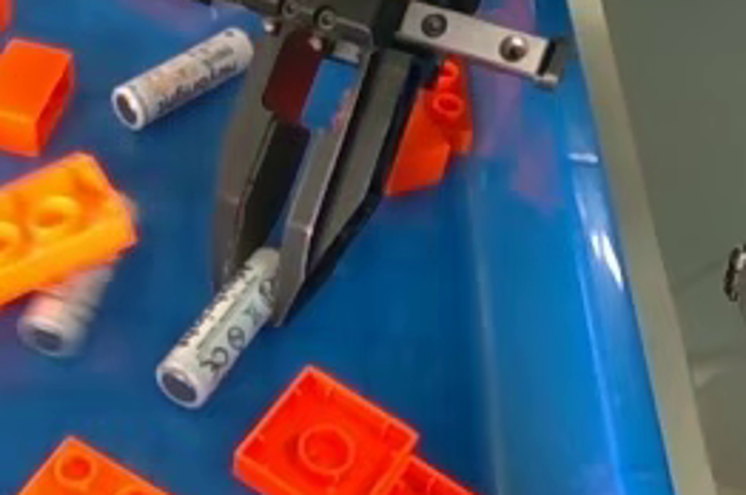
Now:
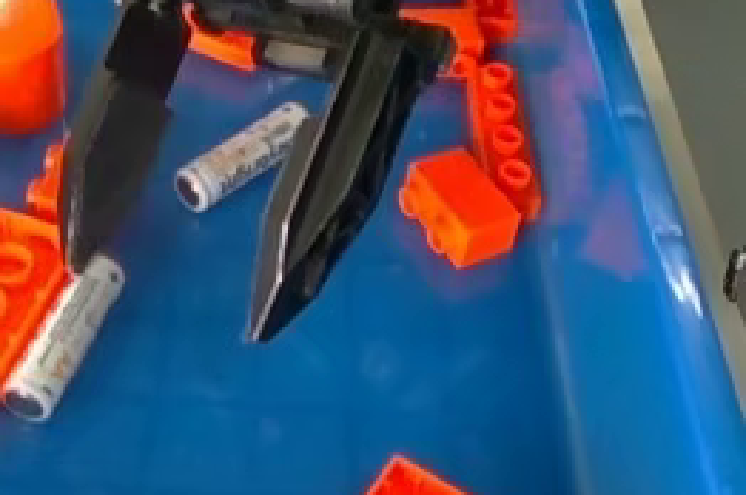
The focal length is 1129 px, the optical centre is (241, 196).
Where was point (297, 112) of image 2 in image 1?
[240, 38]
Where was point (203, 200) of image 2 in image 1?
[140, 118]
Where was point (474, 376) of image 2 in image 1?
[393, 297]
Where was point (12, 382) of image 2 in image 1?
out of view
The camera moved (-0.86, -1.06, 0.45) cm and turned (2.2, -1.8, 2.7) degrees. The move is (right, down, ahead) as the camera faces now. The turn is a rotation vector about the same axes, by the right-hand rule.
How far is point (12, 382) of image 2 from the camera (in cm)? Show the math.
Same point in image 1: out of view, so can't triangulate
Depth by eye ≈ 25.8 cm
